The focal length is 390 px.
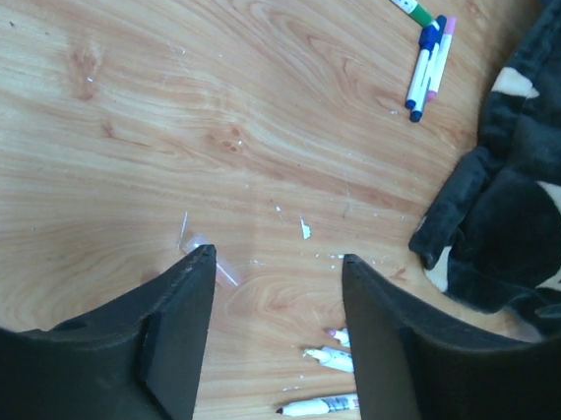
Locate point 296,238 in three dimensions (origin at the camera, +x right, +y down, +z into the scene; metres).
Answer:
(0.011, 0.020, 0.271)

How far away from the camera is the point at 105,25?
203mm

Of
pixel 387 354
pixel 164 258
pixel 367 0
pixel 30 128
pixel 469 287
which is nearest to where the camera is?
pixel 387 354

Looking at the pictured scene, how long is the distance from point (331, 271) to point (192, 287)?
18.9 centimetres

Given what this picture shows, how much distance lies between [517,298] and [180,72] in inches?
15.80

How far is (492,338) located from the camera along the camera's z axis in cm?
7.0

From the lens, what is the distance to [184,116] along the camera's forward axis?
0.742 ft

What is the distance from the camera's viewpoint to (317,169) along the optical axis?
290 mm

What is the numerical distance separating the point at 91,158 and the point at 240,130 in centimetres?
9.4

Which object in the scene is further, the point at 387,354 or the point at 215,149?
the point at 215,149

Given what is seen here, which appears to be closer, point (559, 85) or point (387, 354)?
point (387, 354)

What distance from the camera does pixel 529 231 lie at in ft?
1.152

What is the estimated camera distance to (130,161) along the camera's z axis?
204mm

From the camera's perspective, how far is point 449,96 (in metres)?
0.430

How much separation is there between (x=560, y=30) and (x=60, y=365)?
0.629 meters

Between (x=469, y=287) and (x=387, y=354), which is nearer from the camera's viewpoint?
(x=387, y=354)

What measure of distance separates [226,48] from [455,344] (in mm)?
235

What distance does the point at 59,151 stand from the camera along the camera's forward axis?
0.603ft

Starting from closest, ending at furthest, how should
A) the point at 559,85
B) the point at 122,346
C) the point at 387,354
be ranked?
1. the point at 122,346
2. the point at 387,354
3. the point at 559,85

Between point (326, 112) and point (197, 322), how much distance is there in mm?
222

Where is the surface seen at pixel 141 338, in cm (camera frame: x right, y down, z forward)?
(-2.7, 2.5, 7.3)

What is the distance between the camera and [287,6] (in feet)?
0.943

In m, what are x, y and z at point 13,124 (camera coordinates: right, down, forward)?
(-0.122, -0.039, 0.173)
